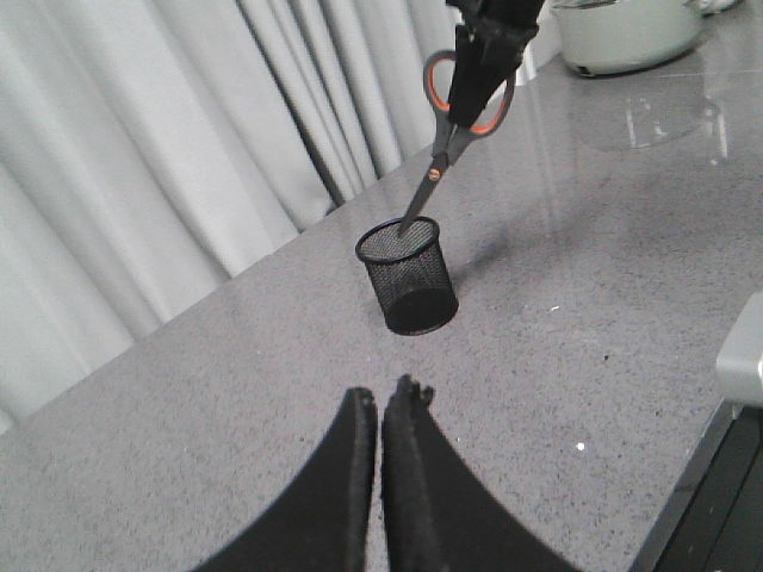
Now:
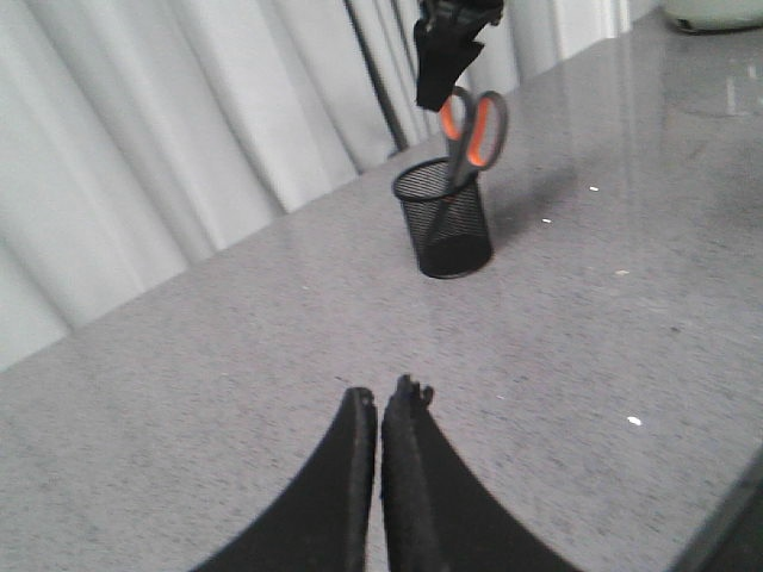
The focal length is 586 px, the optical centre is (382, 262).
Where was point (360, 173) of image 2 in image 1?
[301, 231]
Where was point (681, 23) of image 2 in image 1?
[580, 69]
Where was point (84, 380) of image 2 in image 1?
[36, 473]
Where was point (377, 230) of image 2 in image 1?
[323, 287]
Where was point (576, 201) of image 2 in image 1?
[507, 245]
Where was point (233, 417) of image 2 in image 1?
[198, 493]
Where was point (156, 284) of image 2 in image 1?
[103, 363]
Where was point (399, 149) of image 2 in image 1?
[336, 205]
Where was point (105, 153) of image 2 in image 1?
[43, 238]
